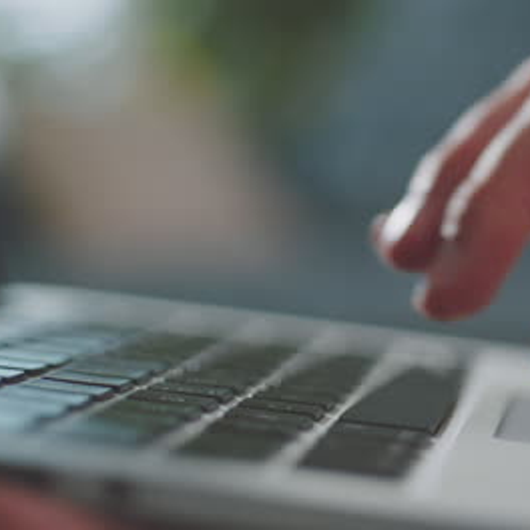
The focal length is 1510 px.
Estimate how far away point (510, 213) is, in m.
0.224
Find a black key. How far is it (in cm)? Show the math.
Pixel: (119, 428)
Opposite edges: (55, 430), (181, 420)
Size in pixels = sqrt((181 - 55)**2 + (430 - 420)**2) = 126 px
Real size ~ 1.5 cm
Distance = focal length * real size / size in pixels = 1510 * 1.5 / 126 = 18.0 cm
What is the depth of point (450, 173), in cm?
25.6
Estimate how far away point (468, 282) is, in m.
0.216
